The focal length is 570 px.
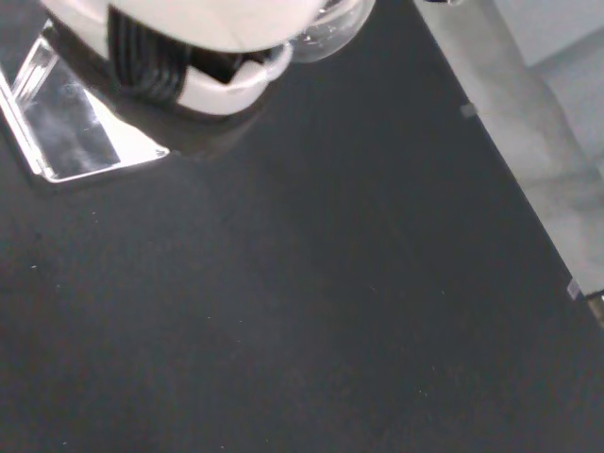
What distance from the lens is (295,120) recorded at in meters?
0.542

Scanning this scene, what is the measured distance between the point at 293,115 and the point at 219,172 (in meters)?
0.121

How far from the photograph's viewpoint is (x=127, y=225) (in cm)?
38.8

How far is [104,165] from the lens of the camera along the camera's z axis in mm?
391

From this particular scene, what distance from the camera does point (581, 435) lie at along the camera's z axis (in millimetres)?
675

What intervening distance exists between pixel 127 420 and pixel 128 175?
16.3 cm

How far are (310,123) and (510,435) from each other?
37.0cm

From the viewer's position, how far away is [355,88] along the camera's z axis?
62.7cm

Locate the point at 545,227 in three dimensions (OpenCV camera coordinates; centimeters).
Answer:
(34.6, 0.1, 83.4)

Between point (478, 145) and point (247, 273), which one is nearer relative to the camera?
point (247, 273)

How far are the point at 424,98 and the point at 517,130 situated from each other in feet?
0.564

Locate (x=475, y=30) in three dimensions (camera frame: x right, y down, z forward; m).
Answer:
(0.232, -0.269, 0.792)

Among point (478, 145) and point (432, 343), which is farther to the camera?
point (478, 145)

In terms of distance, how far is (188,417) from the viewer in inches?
14.45

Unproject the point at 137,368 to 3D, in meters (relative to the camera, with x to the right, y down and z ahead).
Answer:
(-0.103, 0.087, 0.357)

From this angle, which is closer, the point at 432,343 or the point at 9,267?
the point at 9,267

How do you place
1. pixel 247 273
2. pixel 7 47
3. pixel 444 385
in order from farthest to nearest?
pixel 444 385, pixel 247 273, pixel 7 47

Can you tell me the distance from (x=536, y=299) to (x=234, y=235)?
1.485 ft

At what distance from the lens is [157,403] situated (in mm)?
357

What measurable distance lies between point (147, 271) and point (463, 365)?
343mm

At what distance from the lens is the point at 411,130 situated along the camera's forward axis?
674 mm

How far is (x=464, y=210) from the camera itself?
0.691m

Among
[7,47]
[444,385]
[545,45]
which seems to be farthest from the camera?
[545,45]
